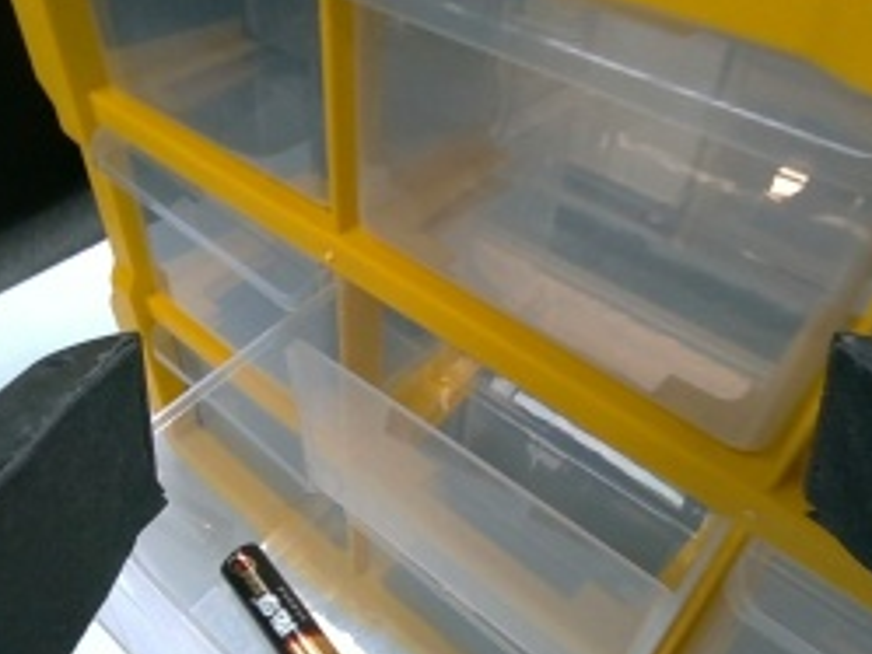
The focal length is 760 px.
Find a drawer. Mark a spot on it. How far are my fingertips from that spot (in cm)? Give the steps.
Where the fingertips would meet: pixel (471, 376), depth ~ 11.2 cm
Drawer: pixel (639, 176), depth ~ 14.0 cm
Ahead = object depth - fingertip depth = 14.0 - 11.2 = 2.8 cm
Right of the fingertips ~ 3.3 cm
Down from the fingertips ~ -3.5 cm
Total distance = sqrt(ahead**2 + right**2 + down**2) = sqrt(2.8**2 + 3.3**2 + (-3.5)**2) = 5.6 cm
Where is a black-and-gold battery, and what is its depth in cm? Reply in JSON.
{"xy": [285, 624], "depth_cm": 20.9}
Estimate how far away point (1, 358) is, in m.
0.462
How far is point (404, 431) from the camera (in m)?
0.191
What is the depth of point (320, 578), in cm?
33.3
